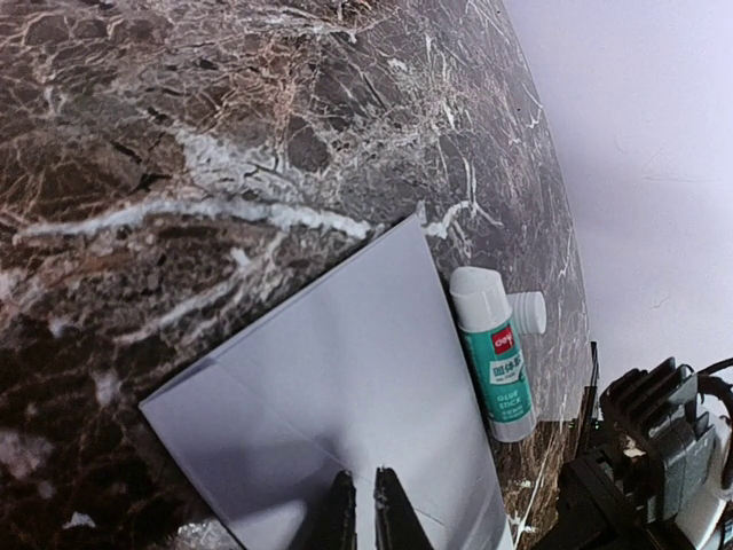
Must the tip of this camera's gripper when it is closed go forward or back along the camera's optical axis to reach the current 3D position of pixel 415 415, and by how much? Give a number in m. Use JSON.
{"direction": "forward", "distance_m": 0.032}

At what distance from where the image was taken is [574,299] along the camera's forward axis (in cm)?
43.3

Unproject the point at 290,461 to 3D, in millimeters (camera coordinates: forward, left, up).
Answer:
(84, 15, -43)

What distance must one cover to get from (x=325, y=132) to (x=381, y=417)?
86 mm

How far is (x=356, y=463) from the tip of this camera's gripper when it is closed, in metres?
0.009

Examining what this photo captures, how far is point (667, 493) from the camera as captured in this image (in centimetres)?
7.5

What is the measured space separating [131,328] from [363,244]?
73 mm

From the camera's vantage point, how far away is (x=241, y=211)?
8.5 centimetres

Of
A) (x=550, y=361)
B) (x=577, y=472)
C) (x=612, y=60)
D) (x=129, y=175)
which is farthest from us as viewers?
(x=612, y=60)

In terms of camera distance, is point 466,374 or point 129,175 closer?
point 129,175

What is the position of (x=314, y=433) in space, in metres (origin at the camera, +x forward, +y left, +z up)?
(0.091, 0.010, -0.038)

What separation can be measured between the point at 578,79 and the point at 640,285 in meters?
0.343

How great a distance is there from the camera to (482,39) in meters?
0.286

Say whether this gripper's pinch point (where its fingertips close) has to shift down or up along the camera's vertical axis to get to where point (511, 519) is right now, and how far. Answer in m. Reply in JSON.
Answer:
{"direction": "down", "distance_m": 0.099}

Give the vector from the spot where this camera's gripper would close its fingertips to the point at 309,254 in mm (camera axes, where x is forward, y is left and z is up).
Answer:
(7, 14, 59)

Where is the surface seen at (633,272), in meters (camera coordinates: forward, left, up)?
(0.531, -0.451, 0.007)

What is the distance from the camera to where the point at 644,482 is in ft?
0.288

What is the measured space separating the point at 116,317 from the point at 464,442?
14.0 centimetres

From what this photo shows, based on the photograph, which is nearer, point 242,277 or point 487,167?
point 242,277

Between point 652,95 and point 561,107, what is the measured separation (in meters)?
0.150

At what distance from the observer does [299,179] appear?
10.0cm

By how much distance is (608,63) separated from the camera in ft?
1.459

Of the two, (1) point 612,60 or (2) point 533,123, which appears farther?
(1) point 612,60

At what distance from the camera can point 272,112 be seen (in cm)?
9.5

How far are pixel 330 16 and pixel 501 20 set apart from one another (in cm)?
39.2

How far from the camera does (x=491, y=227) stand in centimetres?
21.1

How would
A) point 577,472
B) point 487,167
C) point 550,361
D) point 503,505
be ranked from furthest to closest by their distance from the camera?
point 550,361 → point 487,167 → point 503,505 → point 577,472
